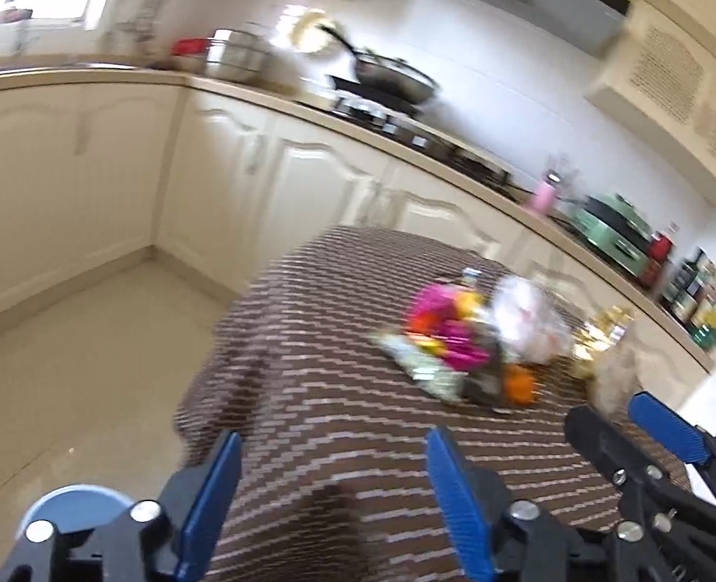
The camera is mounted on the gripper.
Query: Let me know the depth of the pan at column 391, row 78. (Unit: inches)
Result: 44.9 inches
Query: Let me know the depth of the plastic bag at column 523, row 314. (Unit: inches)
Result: 13.9 inches
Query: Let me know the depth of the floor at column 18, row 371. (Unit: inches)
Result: 29.7 inches
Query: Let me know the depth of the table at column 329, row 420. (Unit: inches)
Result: 8.0 inches
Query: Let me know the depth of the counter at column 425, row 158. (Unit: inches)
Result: 39.1 inches
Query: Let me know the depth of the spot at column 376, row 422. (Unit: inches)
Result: 8.4 inches
